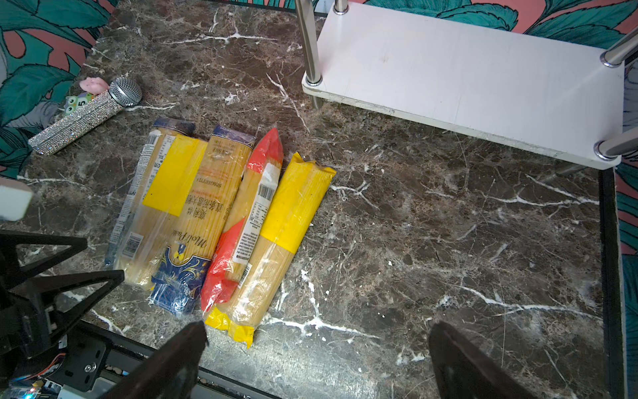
the surface at (213, 69) depth = 19.9 inches.
the surface at (102, 156) depth estimate = 18.6 inches.
farther-by the surface at (475, 287) vs the surface at (80, 312) = 4.8 inches.
the surface at (353, 310) camera depth = 14.3 inches.
